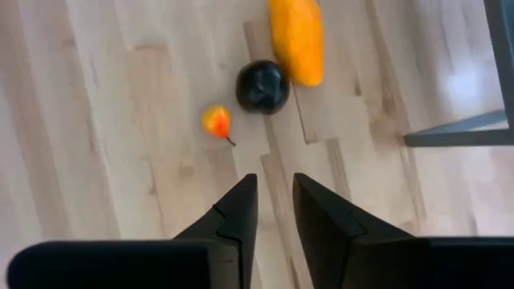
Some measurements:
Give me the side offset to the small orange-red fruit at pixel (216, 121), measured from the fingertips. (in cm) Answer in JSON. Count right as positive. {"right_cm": -5.2}
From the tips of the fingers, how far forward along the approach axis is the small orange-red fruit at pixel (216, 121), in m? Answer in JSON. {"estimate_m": 0.164}
